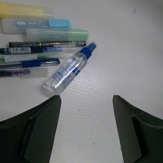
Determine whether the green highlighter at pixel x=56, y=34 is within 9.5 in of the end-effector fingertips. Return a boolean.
true
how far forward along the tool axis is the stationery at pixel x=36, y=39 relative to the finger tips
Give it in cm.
12.4 cm
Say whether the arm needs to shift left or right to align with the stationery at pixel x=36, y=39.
left
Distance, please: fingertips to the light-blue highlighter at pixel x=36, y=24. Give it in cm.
16.8 cm
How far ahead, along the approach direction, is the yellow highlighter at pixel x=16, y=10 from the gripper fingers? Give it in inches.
5.8 in
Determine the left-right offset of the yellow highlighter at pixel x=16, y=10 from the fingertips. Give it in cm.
11.7 cm to the left
